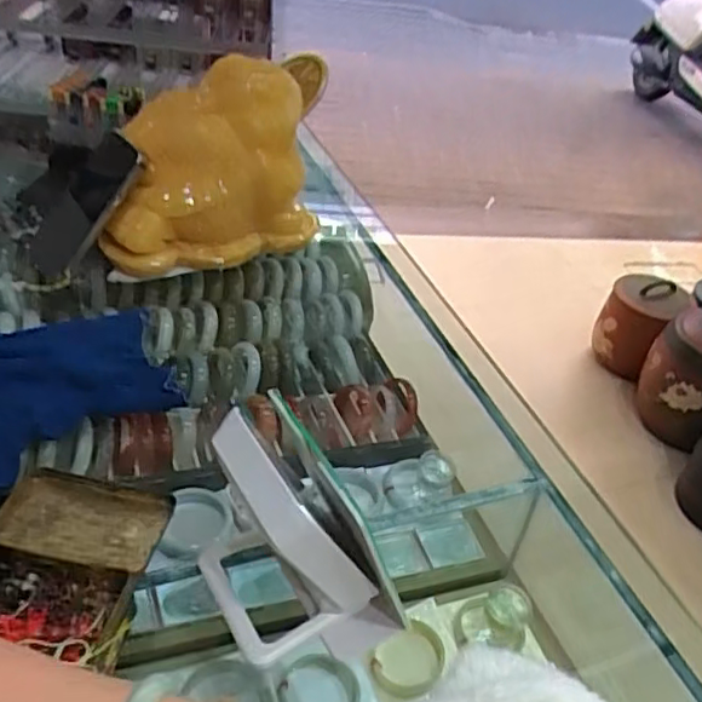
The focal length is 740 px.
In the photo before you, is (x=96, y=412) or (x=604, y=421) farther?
(x=604, y=421)

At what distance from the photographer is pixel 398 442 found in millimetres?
767

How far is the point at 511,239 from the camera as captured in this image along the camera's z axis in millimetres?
2737

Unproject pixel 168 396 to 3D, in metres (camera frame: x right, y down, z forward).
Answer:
(-0.157, 0.039, 0.635)

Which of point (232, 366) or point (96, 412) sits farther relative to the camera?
point (232, 366)

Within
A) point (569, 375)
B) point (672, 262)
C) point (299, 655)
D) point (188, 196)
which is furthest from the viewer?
point (672, 262)

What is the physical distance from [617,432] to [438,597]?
1511 millimetres

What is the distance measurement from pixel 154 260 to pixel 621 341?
162.8 centimetres

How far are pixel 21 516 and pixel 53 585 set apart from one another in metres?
0.06

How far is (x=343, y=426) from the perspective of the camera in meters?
0.76

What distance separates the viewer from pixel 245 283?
926 millimetres

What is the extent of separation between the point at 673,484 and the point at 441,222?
4.589 ft

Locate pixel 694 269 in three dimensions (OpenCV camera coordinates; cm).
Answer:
(124.2, -29.6, 266.7)

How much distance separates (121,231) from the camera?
2.435 ft

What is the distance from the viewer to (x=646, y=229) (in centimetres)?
265.9

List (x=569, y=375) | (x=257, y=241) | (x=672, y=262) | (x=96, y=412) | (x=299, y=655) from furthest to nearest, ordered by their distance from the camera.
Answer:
(x=672, y=262) > (x=569, y=375) > (x=257, y=241) > (x=96, y=412) > (x=299, y=655)

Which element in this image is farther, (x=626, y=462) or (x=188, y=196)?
(x=626, y=462)

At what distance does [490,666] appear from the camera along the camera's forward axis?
0.46 metres

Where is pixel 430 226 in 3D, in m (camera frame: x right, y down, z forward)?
(0.303, -0.474, 2.813)

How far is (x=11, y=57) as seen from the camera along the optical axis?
3.616 ft

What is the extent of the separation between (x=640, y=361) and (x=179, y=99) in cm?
159.9

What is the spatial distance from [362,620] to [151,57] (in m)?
0.98

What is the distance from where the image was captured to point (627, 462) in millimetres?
1971
